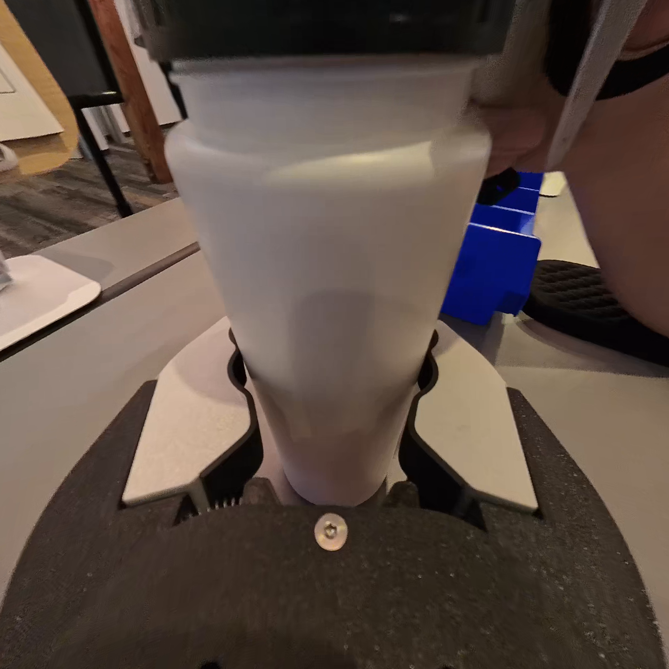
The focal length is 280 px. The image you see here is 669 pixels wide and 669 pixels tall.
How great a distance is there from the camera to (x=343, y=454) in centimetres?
11.2

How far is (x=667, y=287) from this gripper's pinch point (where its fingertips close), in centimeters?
25.7

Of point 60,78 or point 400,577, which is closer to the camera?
point 400,577

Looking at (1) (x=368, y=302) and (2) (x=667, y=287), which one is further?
(2) (x=667, y=287)

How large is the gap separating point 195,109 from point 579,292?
1.260ft

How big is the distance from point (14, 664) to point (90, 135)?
3.181 feet

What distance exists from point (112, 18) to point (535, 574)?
126.83 inches

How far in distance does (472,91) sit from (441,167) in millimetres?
98

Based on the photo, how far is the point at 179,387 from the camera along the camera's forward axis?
0.276 feet

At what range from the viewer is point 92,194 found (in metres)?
2.40

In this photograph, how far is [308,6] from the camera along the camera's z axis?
3.4 centimetres

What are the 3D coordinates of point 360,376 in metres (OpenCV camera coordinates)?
(0.007, 0.012, 0.079)

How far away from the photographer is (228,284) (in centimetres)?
6.8

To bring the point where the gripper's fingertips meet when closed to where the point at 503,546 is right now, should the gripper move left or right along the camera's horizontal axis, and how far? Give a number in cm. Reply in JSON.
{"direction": "right", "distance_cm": 3.2}

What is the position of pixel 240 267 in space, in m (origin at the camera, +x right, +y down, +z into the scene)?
(-0.020, -0.014, 0.061)

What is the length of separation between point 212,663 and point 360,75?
81 millimetres

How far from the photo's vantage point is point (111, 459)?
0.210 ft

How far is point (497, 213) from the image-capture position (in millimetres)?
375

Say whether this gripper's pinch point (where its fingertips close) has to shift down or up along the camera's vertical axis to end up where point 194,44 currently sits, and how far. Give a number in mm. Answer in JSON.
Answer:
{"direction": "up", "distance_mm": 31}

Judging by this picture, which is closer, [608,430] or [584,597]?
[584,597]

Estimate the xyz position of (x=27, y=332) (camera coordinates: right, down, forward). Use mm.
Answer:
(-285, -2, 261)

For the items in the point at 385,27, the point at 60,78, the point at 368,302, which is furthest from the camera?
the point at 60,78

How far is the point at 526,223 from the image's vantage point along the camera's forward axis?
1.146 feet

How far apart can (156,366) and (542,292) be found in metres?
0.39

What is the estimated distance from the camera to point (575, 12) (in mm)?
66

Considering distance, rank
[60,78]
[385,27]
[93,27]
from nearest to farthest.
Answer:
[385,27]
[60,78]
[93,27]

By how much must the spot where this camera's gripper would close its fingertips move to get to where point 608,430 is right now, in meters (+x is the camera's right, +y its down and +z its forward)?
(0.208, 0.081, 0.068)
